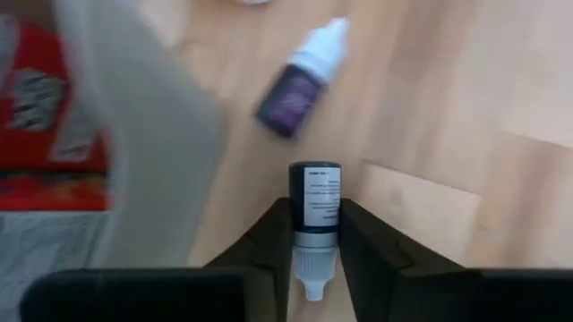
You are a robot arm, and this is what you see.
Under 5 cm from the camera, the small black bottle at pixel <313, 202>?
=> Nope.
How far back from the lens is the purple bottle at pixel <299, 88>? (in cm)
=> The camera is 10.1 cm from the purple bottle at pixel <299, 88>.
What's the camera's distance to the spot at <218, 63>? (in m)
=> About 0.122 m.
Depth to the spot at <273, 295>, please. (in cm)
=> 6.2 cm or so.
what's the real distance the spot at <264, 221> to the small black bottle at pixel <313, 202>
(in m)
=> Just about 0.018 m.
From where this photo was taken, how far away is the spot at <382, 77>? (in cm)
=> Around 11.3 cm.
